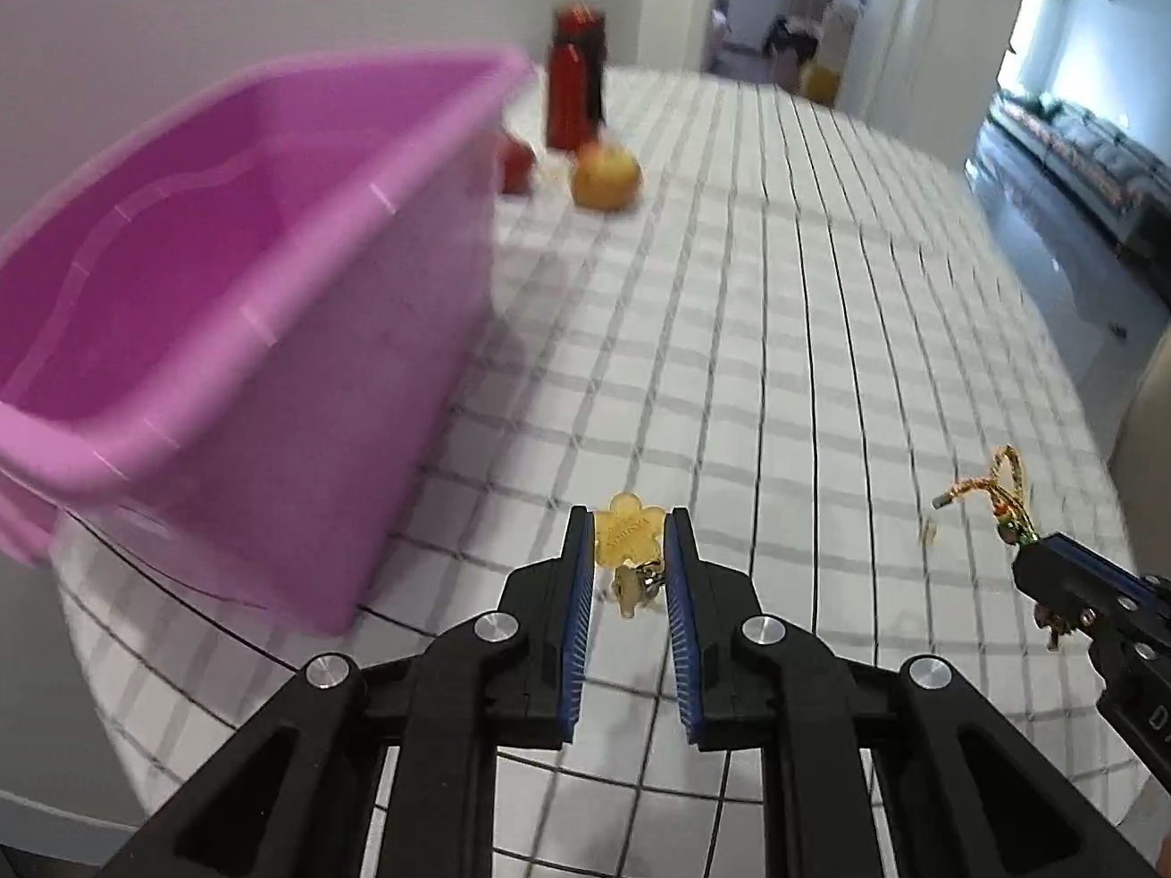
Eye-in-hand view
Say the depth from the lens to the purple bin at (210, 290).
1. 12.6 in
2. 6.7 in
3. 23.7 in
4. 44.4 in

1.

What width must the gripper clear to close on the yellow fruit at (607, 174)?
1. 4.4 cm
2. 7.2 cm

2.

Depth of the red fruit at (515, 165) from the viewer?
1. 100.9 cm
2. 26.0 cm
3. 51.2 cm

3.

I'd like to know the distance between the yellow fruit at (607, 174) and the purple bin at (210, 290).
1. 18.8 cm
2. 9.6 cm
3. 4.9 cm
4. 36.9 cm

4.

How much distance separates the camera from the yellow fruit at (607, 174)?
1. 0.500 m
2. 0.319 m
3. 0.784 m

1.

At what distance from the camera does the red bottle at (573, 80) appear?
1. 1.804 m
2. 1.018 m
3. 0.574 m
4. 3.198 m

3.

